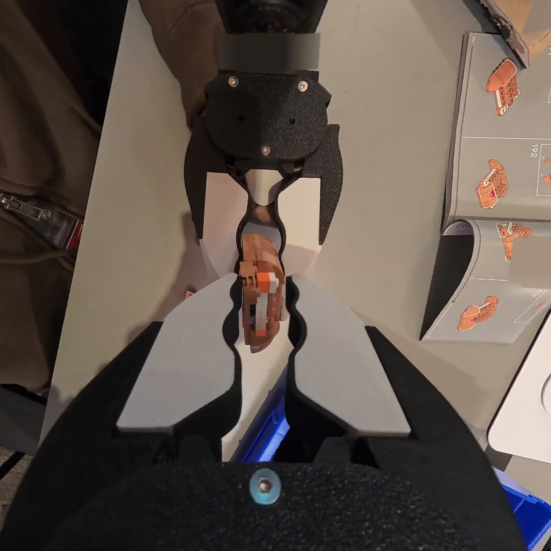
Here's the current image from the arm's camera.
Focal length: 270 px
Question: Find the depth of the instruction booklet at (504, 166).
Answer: 0.320 m

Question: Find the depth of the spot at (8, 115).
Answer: 0.192 m

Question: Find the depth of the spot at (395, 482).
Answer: 0.049 m

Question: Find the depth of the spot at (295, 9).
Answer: 0.107 m

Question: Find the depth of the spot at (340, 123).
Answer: 0.297 m

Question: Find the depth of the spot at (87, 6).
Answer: 0.331 m

